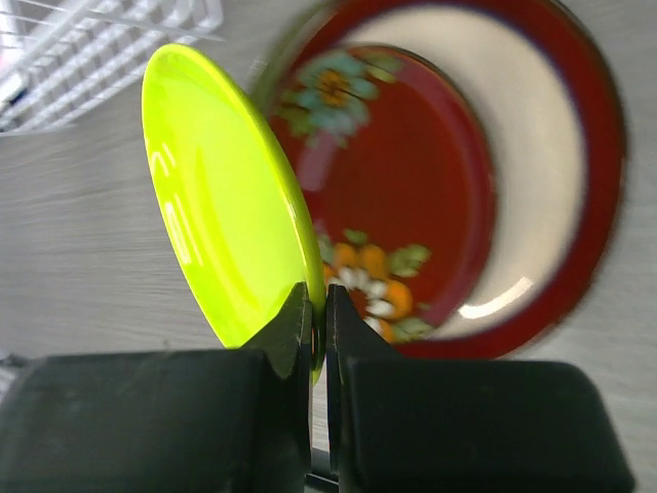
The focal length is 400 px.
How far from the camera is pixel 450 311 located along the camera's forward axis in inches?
7.75

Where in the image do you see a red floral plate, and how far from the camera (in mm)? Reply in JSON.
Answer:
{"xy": [400, 185], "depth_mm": 208}

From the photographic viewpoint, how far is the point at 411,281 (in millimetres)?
211

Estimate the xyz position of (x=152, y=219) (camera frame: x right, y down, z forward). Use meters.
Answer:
(-0.169, -0.025, 0.381)

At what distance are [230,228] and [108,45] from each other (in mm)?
295

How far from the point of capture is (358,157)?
221 millimetres

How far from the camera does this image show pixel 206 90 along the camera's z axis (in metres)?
0.16

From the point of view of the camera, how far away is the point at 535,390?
0.03 meters

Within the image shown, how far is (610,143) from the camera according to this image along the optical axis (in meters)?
0.15

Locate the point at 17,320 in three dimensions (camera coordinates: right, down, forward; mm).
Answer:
(-461, 111, 587)

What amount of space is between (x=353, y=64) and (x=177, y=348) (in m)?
0.32

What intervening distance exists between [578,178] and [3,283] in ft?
2.40

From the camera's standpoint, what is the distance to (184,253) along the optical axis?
0.733 feet

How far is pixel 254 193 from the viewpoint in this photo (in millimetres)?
172

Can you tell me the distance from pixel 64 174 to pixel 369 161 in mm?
400

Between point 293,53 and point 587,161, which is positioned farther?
point 293,53

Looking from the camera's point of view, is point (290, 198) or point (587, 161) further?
point (587, 161)

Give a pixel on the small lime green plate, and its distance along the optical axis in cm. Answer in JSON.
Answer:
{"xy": [226, 205], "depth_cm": 19.4}

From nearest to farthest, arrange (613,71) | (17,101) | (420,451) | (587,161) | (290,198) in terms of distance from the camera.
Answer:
(420,451) → (290,198) → (587,161) → (613,71) → (17,101)
